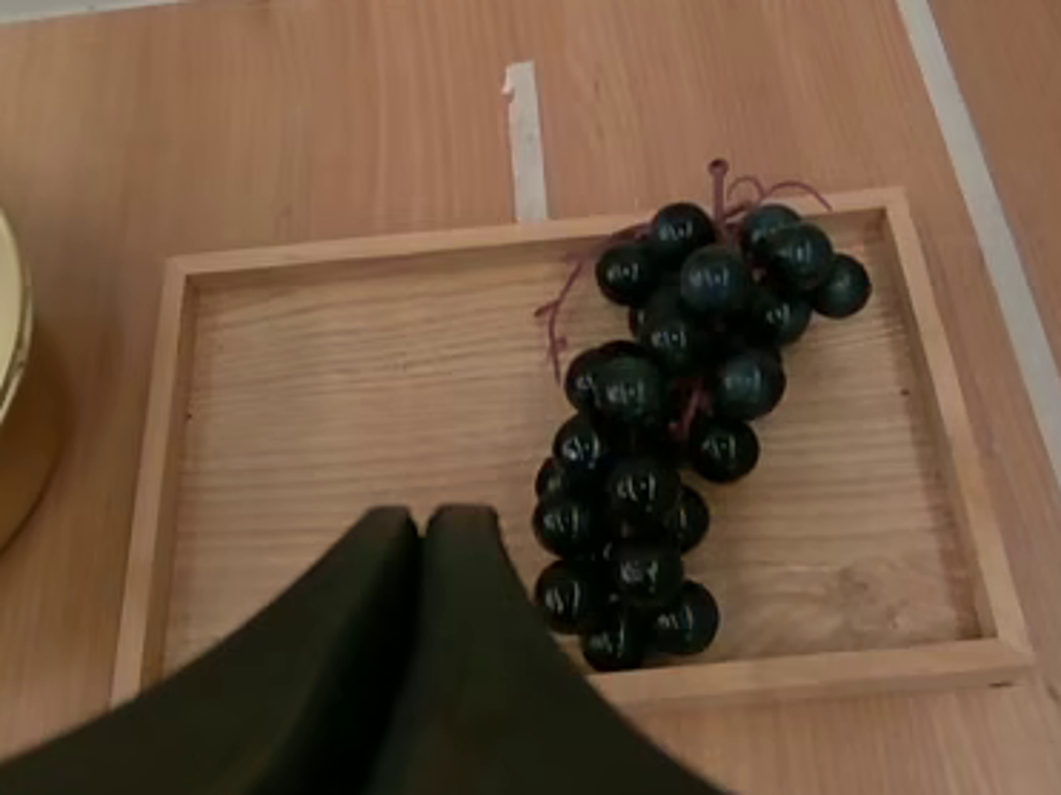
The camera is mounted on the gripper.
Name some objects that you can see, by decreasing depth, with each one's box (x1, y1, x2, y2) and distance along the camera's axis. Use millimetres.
1. wooden tray: [114, 192, 1030, 706], 381 mm
2. black grape bunch: [532, 160, 872, 672], 319 mm

